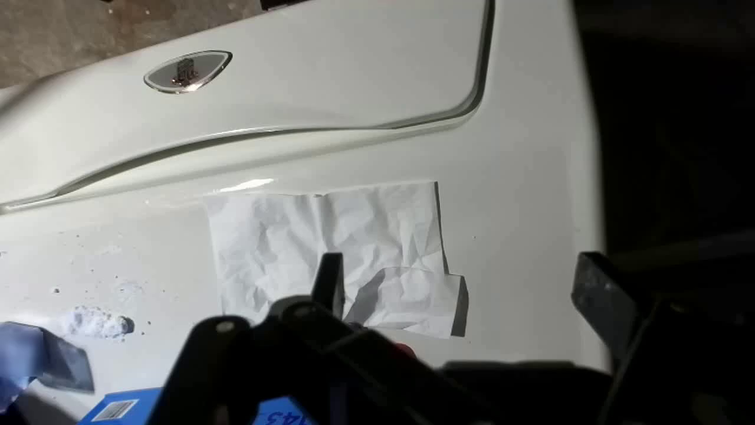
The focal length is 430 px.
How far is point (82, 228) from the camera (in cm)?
42.9
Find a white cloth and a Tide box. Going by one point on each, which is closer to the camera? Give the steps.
White cloth: at (373, 223), depth: about 36.7 cm
Tide box: at (124, 408), depth: about 45.7 cm
Depths: 36.7 < 45.7
Answer: white cloth
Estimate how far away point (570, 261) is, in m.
0.35
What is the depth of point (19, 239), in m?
0.45
